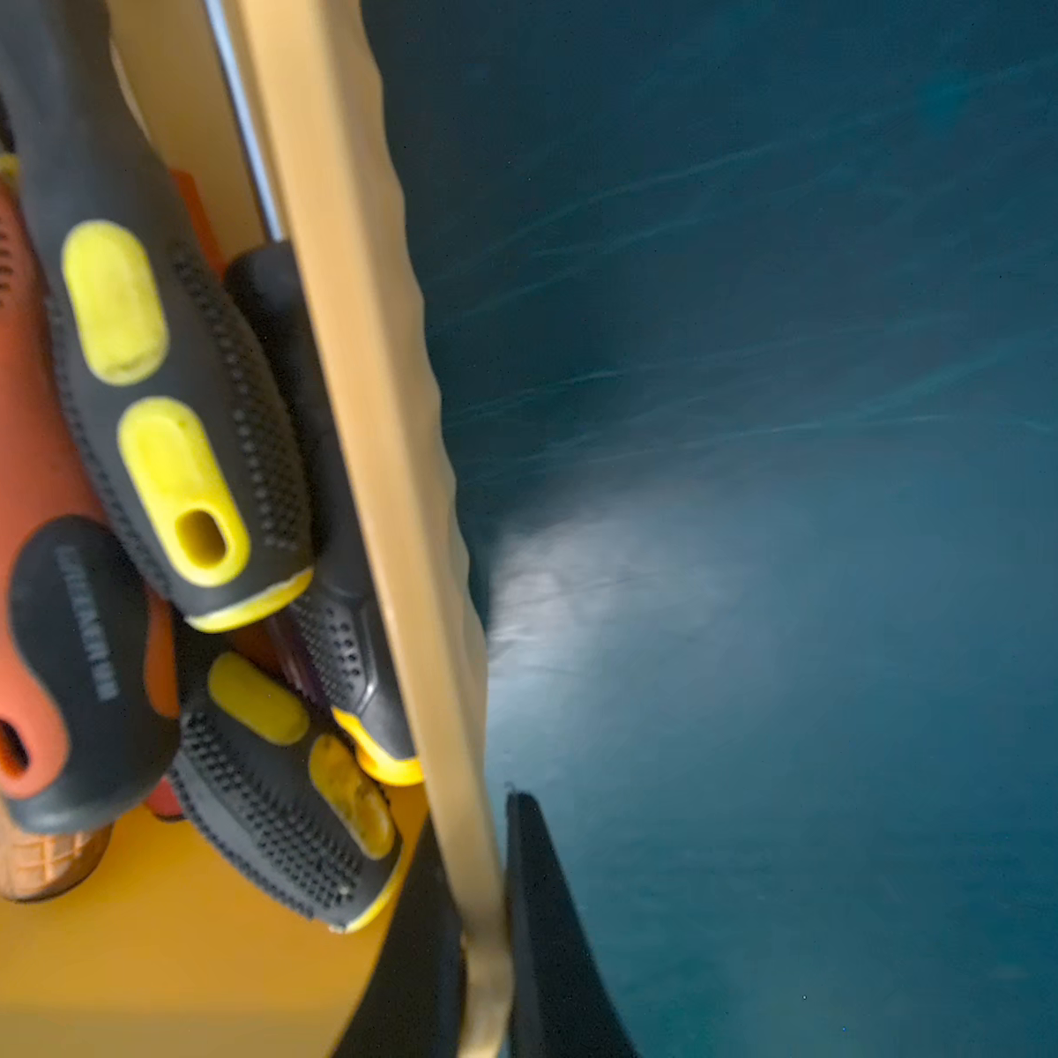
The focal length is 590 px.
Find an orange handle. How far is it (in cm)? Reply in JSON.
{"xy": [52, 629], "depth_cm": 7.8}
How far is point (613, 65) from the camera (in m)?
0.097
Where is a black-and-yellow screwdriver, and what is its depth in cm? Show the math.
Location: (170, 394)
Opposite edges: (54, 332), (209, 269)
Apparent size = √((209 - 54)² + (332 - 269)²) = 167 px
True size ≈ 2.2 cm
Depth = focal length · true size / apparent size = 590 · 2.2 / 167 = 7.8 cm
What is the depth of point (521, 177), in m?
0.104
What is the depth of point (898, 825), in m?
0.144
